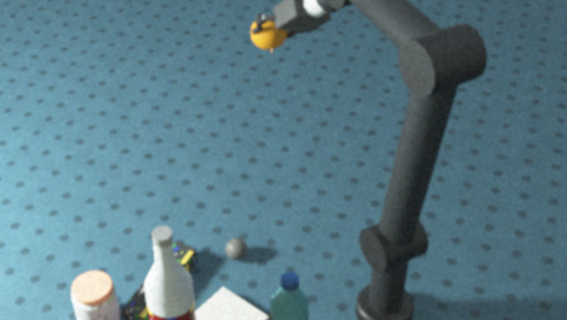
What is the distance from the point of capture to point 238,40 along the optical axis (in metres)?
2.177

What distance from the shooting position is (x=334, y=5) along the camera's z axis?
4.357 ft

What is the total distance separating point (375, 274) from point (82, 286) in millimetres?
503

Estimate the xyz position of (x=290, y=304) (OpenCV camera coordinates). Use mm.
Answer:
(11, 228, 1288)

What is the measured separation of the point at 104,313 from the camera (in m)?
1.394

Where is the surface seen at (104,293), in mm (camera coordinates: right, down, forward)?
(-307, 230, 1379)

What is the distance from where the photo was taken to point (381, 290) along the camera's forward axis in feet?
4.577

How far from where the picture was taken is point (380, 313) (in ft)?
4.695

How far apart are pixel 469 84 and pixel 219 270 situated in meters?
0.843

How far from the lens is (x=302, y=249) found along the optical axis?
1.596 m

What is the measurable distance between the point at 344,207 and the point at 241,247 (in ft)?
0.844

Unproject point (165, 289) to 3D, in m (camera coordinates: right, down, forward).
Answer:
(-0.181, 0.199, 1.244)

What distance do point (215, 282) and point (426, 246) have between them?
416 millimetres

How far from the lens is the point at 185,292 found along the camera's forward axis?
4.136 feet

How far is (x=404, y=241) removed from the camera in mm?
1309

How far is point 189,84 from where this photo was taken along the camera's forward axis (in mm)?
2024
